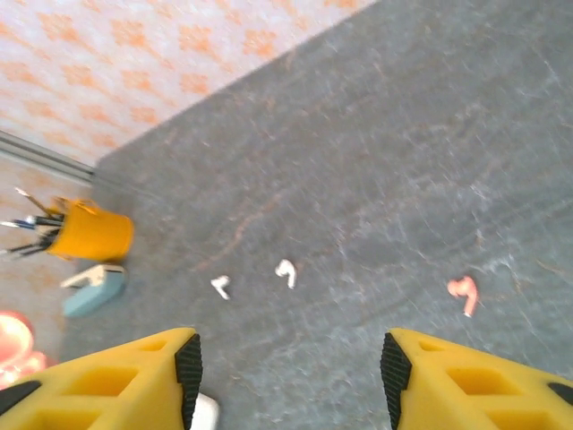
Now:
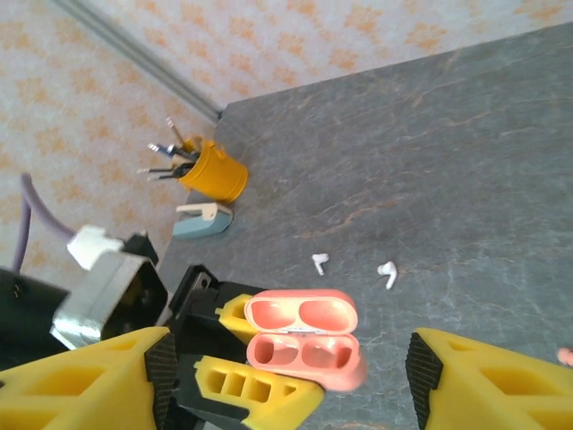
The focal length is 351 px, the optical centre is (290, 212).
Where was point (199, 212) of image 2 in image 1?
[87, 281]
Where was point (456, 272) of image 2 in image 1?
[346, 248]
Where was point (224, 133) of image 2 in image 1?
[99, 190]
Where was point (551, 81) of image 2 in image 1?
[371, 54]
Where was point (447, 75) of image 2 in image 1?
[289, 73]
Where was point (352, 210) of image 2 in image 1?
[239, 224]
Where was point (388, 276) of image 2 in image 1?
[287, 275]
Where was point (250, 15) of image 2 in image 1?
[81, 60]
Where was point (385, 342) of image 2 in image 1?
[303, 343]
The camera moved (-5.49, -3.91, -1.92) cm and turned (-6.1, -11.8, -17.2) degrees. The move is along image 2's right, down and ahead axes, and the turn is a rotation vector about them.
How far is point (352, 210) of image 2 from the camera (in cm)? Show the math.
Match in image 1: (239, 224)
Lens distortion: small
Corrected for the turn = (239, 224) rotated by (6.1, 11.8, 17.2) degrees = (315, 182)
Disparity in x = 315 - 352 = -37 px
Pixels from centre = 315 - 290 = 25 px
Depth = (focal length × move right - pixels from centre × move ahead) / disparity = (351 × (-5.49) - 25 × (-1.92)) / (-37) = (-1926.99 - (-48)) / (-37) = -1878.99 / (-37) = 50.8 cm
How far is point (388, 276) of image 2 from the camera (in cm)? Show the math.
Match in image 1: (287, 275)
Lens distortion: small
Corrected for the turn = (287, 275) rotated by (6.1, 11.8, 17.2) degrees = (346, 245)
Disparity in x = 346 - 388 = -42 px
Pixels from centre = 346 - 290 = 56 px
Depth = (focal length × move right - pixels from centre × move ahead) / disparity = (351 × (-5.49) - 56 × (-1.92)) / (-42) = (-1926.99 - (-107.52)) / (-42) = -1819.47 / (-42) = 43.3 cm
